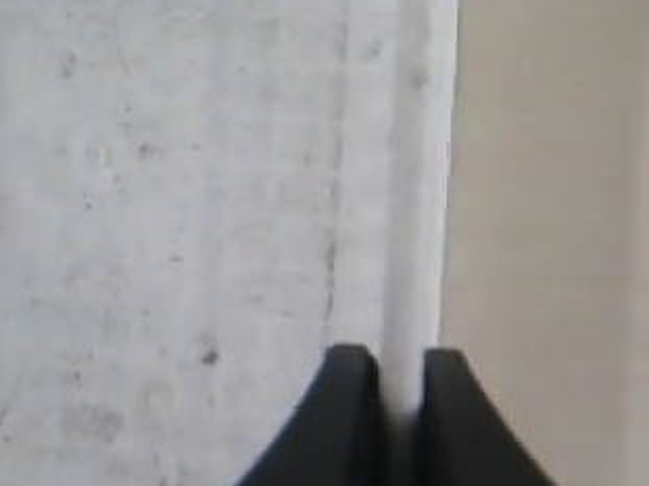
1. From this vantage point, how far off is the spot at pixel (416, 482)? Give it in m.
Roughly 0.101 m.
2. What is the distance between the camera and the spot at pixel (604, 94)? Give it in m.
About 0.177 m from the camera.
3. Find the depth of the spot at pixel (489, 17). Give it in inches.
The depth is 7.0 in.
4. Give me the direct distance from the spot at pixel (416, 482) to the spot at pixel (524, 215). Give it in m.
The distance is about 0.091 m.
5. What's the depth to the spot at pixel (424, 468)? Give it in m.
0.095 m, roughly.
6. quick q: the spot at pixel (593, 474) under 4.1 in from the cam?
No
